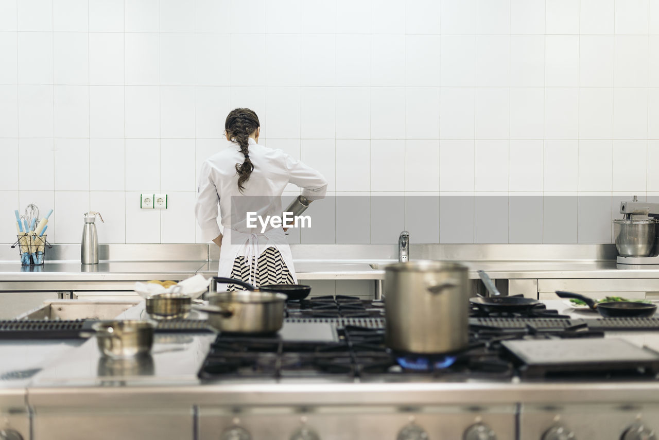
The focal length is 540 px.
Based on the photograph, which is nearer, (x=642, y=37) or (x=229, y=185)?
(x=229, y=185)

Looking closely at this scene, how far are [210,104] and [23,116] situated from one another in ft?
3.70

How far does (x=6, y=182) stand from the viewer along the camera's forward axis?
10.7ft

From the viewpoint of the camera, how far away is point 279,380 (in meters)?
0.87

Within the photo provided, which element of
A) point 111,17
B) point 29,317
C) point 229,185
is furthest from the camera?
point 111,17

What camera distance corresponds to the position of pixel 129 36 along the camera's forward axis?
10.7ft

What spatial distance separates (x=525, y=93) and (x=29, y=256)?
313 centimetres

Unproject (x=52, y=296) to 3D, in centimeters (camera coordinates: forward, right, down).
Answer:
(266, -137, 38)

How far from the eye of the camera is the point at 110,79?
3.28 meters

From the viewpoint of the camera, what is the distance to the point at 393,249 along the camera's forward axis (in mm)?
3340

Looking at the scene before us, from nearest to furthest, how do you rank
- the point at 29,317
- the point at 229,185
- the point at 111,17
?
the point at 29,317 < the point at 229,185 < the point at 111,17

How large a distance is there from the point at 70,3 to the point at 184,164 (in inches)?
46.7

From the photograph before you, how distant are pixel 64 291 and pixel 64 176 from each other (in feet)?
3.01

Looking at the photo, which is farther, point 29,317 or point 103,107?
point 103,107

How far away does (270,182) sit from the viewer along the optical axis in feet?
7.76

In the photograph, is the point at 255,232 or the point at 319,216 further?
the point at 319,216

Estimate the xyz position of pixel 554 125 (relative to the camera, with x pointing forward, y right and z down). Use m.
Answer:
(3.38, 1.41, -0.59)

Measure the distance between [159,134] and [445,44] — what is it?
1.85m

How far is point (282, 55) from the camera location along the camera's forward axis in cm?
330

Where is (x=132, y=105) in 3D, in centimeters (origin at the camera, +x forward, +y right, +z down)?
(329, -121, -70)

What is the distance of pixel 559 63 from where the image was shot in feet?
11.1

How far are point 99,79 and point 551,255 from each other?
2999 mm

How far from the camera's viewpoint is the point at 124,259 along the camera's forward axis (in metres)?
3.29
